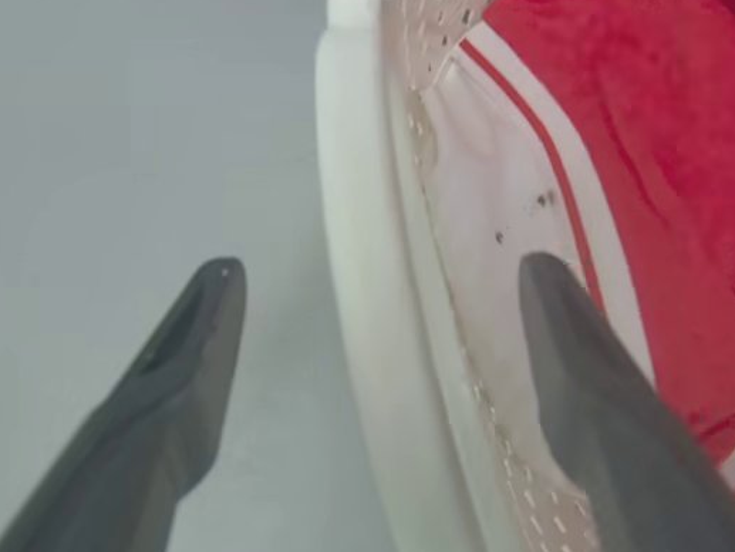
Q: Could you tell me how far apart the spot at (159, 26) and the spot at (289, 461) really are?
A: 6.6 inches
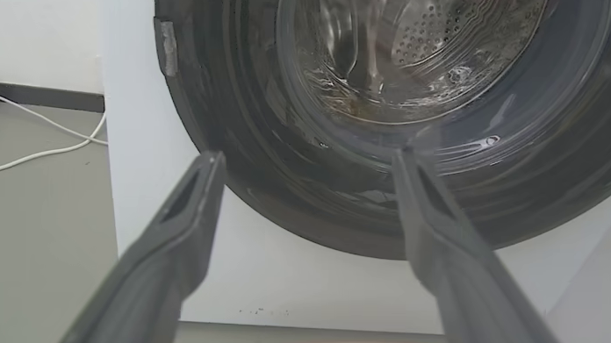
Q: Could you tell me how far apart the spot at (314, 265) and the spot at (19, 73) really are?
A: 37.8 inches
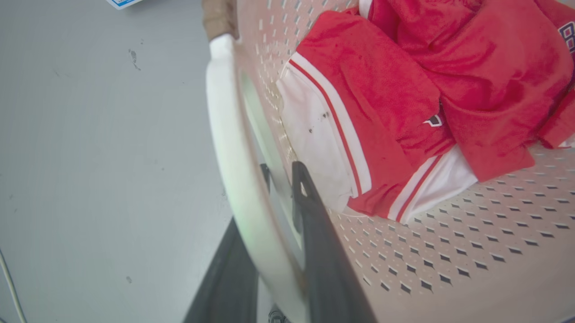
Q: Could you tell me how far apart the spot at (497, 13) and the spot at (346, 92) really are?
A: 4.7 inches
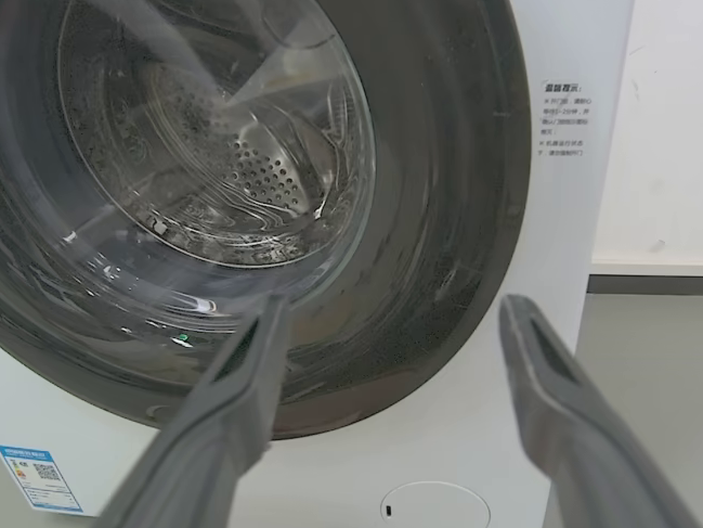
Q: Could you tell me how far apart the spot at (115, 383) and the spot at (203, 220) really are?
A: 6.4 inches
